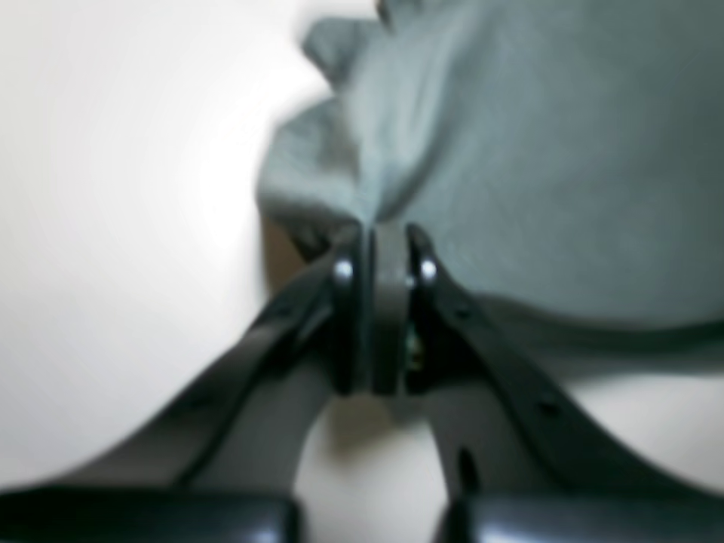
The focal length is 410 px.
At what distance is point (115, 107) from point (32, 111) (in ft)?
0.164

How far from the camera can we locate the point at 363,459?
24.5 centimetres

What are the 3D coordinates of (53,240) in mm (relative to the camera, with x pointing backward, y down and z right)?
(-252, -18, -186)

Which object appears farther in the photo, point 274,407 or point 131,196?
point 131,196

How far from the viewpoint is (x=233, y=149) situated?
28.2 centimetres

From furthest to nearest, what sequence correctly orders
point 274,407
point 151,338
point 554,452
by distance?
point 151,338, point 274,407, point 554,452

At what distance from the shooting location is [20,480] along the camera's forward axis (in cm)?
21.9

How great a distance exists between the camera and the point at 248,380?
2.64 inches

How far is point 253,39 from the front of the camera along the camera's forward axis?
30.9cm

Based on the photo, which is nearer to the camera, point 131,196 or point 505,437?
point 505,437

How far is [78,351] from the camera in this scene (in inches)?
9.37

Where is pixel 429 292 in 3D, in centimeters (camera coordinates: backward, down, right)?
(-9.4, 0.5, 1.6)

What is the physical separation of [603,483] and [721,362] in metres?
0.320

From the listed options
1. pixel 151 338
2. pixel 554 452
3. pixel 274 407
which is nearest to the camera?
pixel 554 452

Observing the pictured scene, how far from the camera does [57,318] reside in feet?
0.791

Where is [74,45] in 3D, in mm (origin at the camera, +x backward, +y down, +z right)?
(-290, -157, -200)

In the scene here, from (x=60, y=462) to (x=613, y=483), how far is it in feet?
0.893

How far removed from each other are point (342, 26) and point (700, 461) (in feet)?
1.287

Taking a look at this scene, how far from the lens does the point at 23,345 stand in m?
0.235

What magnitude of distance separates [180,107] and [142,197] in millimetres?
71

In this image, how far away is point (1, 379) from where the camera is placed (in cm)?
23.0

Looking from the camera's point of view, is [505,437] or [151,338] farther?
[151,338]

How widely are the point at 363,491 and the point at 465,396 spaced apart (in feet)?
0.641
